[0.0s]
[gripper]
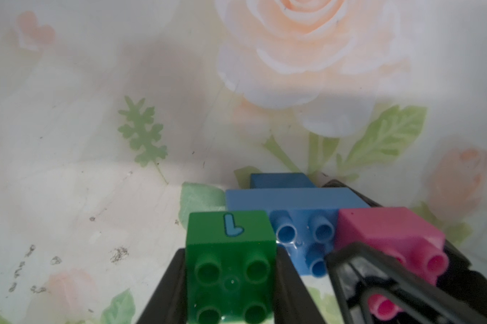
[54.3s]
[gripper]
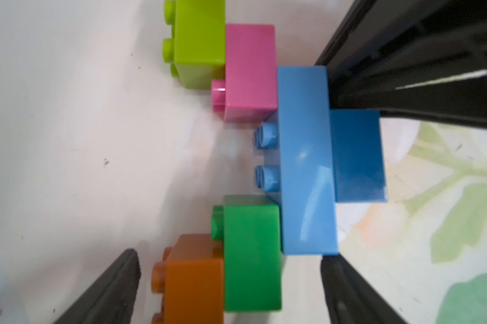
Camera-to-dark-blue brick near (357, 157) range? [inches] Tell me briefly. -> 3.6in from the camera.
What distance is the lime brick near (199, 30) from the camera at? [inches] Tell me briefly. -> Roughly 4.0in from the viewpoint.
